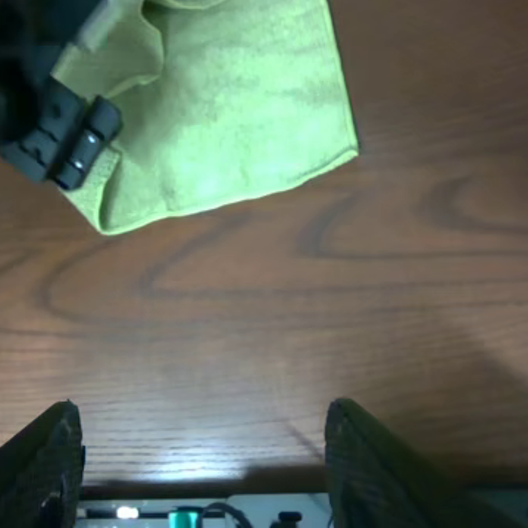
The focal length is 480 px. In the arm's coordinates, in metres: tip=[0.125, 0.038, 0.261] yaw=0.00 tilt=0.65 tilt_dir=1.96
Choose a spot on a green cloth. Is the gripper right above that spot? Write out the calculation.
Green cloth: at (216, 69)
Spot straight below the gripper: (300, 366)
Gap right in the picture ≈ -0.063 m
Gap up in the picture ≈ 0.246 m
Picture right, in the arm's axes = (cos(yaw), sin(yaw)) = (cos(0.00), sin(0.00)) = (1.000, 0.000)
Picture up, in the arm's axes = (-sin(yaw), cos(yaw)) = (0.000, 1.000)
Move = gap right × picture right + gap up × picture up = -0.063 × (1.000, 0.000) + 0.246 × (0.000, 1.000) = (-0.063, 0.246) m
Target = tip + move = (0.125, 0.038) + (-0.063, 0.246) = (0.062, 0.284) m
Length of the move = √((-0.063)² + 0.246²) = 0.254 m
Lined up (within 0.02 m)? 0.254 ≥ 0.02, so no
